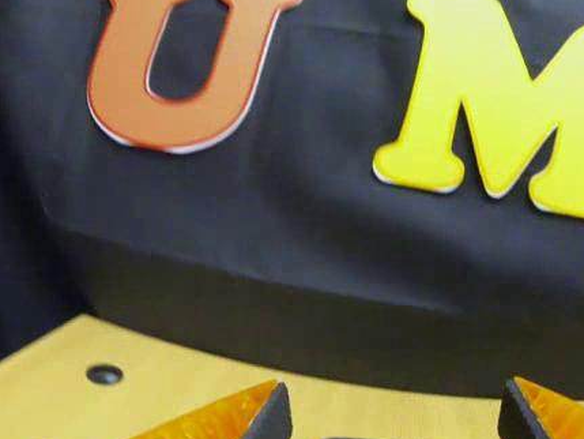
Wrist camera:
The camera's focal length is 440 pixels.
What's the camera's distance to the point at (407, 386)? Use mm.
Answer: 544 millimeters, roughly.
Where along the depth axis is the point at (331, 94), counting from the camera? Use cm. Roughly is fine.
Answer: Somewhere near 48 centimeters.
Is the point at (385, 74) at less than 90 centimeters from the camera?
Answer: yes
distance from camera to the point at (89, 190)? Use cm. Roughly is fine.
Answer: Around 57 centimeters.
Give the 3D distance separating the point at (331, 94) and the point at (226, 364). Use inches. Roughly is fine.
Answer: I get 17 inches.
